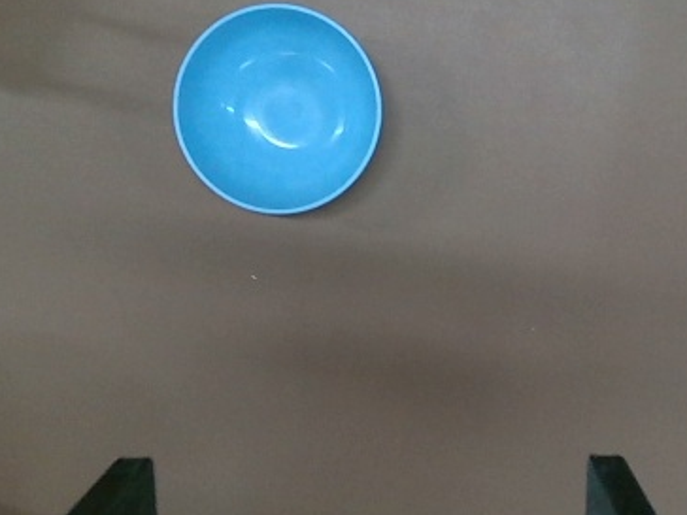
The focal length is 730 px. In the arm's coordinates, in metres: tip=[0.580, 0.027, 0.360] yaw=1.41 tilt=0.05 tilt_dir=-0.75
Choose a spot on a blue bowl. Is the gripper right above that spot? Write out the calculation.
Blue bowl: at (276, 91)
Spot straight below the gripper: (420, 213)
Offset right in the image ≈ -0.099 m
Offset up in the image ≈ 0.089 m
Image right, in the arm's axes = (cos(yaw), sin(yaw)) = (cos(1.41), sin(1.41)) = (0.160, 0.987)
Image up, in the arm's axes = (-sin(yaw), cos(yaw)) = (-0.987, 0.160)
Move = offset right × image right + offset up × image up = -0.099 × (0.160, 0.987) + 0.089 × (-0.987, 0.160) = (-0.104, -0.083) m
Goal = tip + move = (0.580, 0.027) + (-0.104, -0.083) = (0.476, -0.056) m
Length of the move = √((-0.104)² + (-0.083)²) = 0.133 m
Lined up (within 0.02 m)? 0.133 ≥ 0.02, so no
